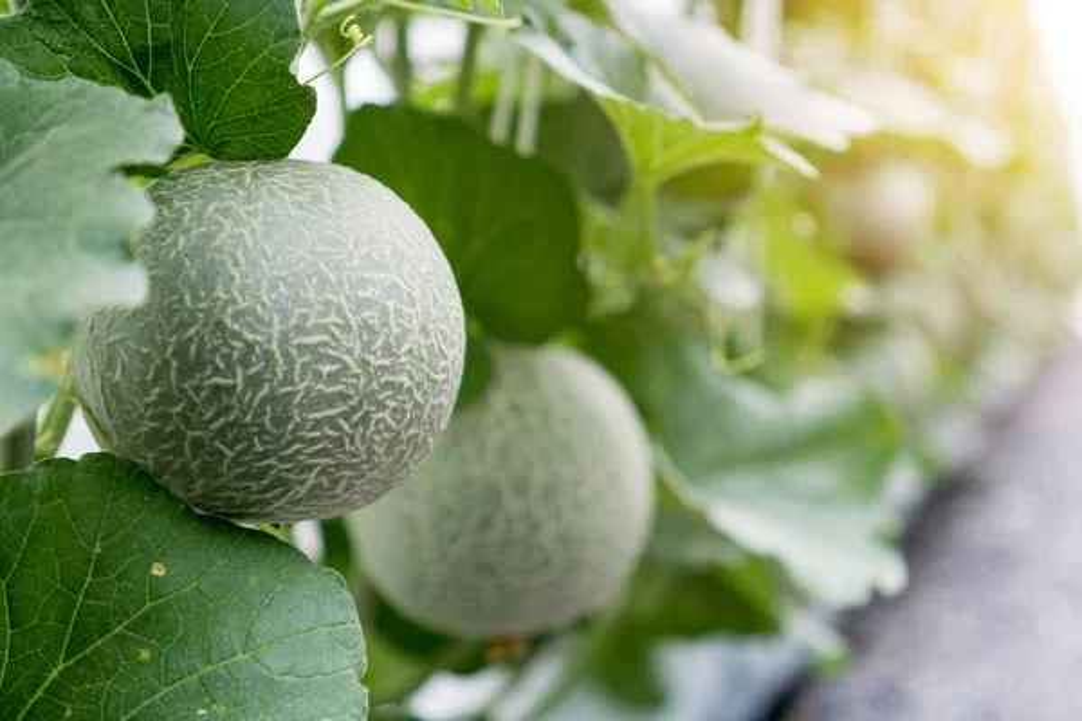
The width of the green cantaloupe melon at [278, 341] is 123 mm.
The green cantaloupe melon at [278, 341] appears at a camera distance of 585 mm.
